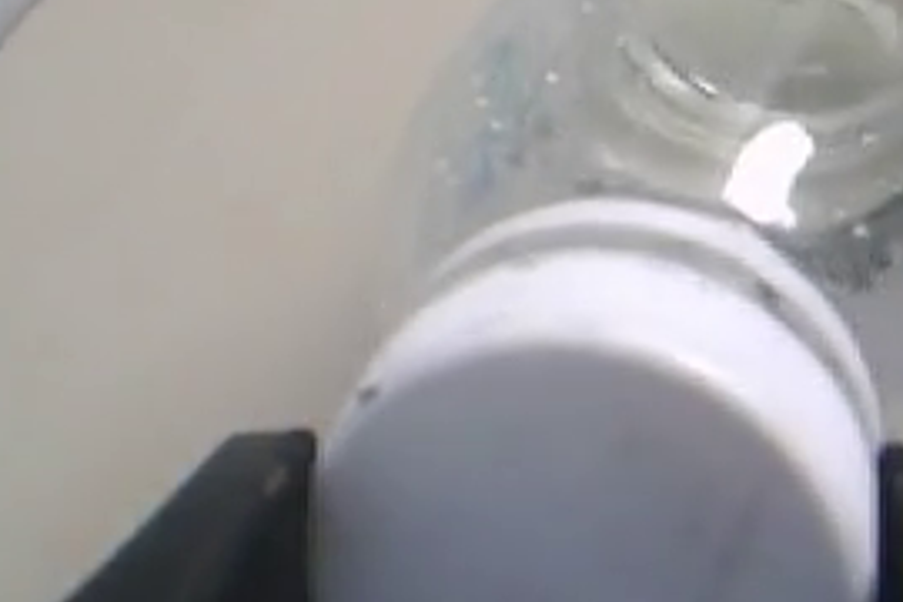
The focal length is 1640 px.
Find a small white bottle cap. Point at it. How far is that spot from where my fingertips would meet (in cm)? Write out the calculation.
Where the fingertips would meet: pixel (615, 565), depth: about 12.0 cm
Small white bottle cap: pixel (593, 483), depth: about 10.5 cm
Ahead = object depth - fingertip depth = 10.5 - 12.0 = -1.5 cm
Right of the fingertips: about -0.2 cm
Down from the fingertips: about -0.9 cm
Straight-line distance = sqrt(ahead^2 + right^2 + down^2) = sqrt((-1.5)^2 + (-0.2)^2 + (-0.9)^2) = 1.8 cm
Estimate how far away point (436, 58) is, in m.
0.352
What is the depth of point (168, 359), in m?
0.341
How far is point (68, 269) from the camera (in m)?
0.352
